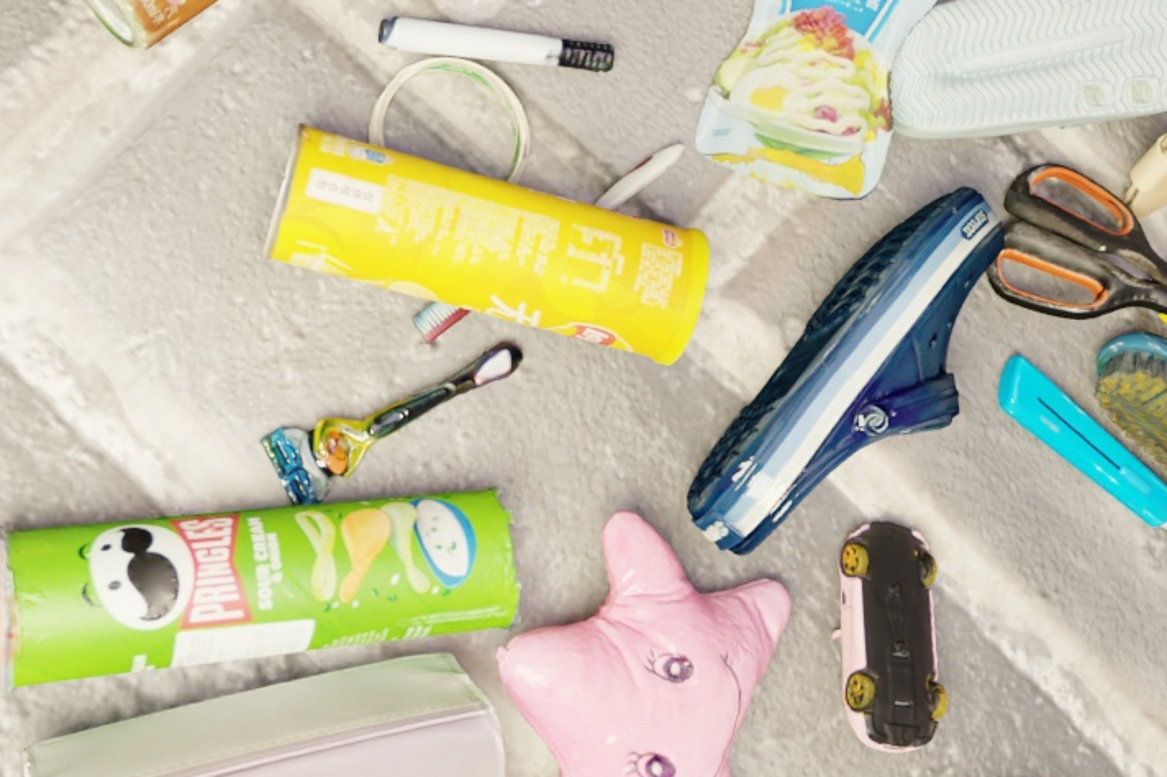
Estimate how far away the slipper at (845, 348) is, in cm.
80.8
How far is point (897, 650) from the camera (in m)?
0.804
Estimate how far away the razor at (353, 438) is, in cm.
75.9
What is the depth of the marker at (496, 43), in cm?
81.4
